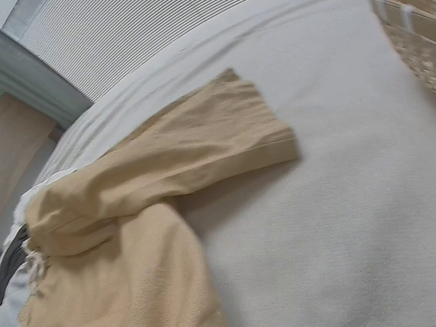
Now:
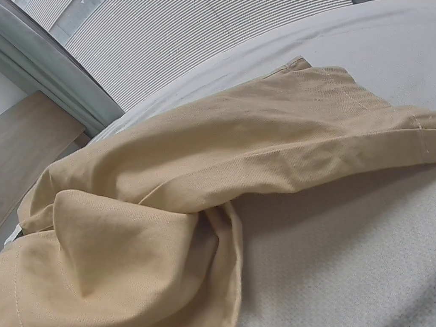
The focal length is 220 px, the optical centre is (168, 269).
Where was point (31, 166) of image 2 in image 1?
[11, 169]
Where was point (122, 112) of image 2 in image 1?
[89, 102]
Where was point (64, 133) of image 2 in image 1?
[37, 131]
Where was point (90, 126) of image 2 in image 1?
[60, 119]
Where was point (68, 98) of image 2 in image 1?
[36, 96]
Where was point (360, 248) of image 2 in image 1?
[225, 224]
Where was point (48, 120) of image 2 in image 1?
[20, 120]
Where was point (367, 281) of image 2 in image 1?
[225, 240]
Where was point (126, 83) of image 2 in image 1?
[91, 74]
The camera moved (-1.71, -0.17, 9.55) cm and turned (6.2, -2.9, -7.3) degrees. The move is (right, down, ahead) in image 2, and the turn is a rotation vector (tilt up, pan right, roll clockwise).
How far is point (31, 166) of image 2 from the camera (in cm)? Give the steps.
Match in image 1: (11, 169)
Lens distortion: too large to triangulate
Depth ≈ 91.7 cm
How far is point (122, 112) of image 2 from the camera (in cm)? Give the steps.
Match in image 1: (89, 102)
Lens distortion: too large to triangulate
Depth ≈ 107.1 cm
